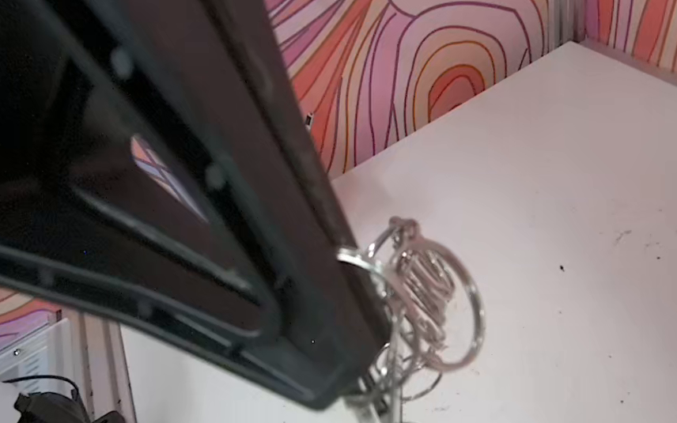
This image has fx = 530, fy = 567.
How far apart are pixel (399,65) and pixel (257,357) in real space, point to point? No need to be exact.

It comes to 70 cm.

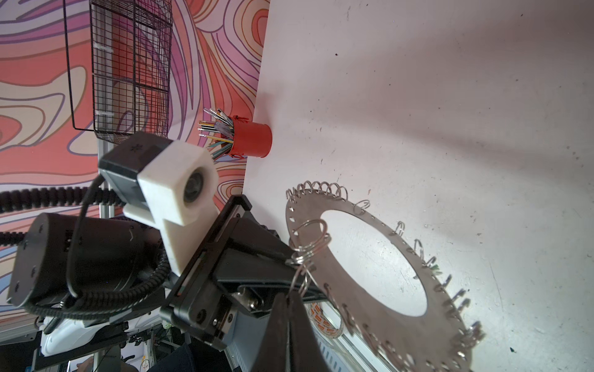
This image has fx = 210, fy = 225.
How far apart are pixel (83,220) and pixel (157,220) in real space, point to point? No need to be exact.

It comes to 7 cm.

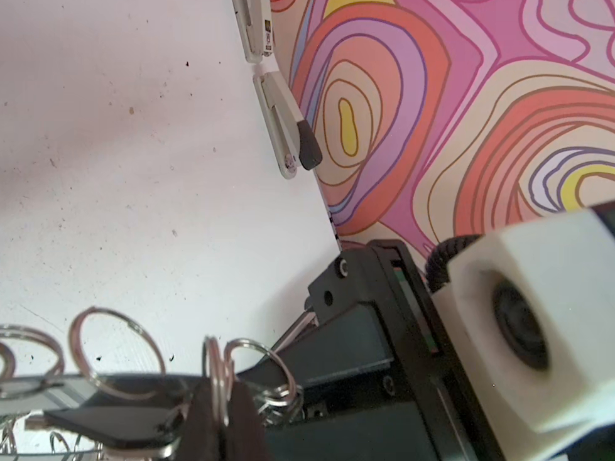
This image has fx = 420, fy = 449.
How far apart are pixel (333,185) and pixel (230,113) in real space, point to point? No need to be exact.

It comes to 29 cm.

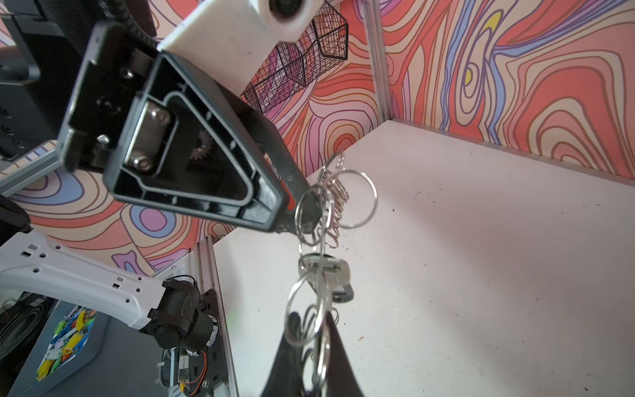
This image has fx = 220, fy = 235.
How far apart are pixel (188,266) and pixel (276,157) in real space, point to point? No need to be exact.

It comes to 64 cm.

